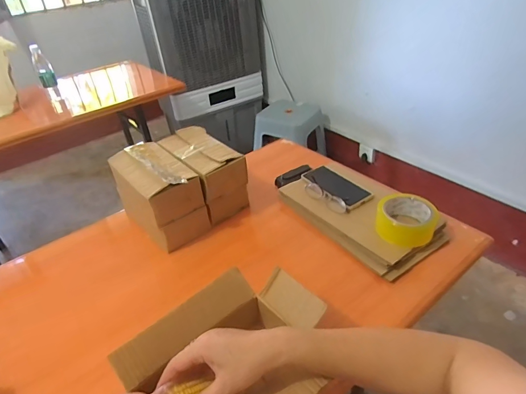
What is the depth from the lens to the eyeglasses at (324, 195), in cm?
79.4
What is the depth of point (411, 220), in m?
0.662
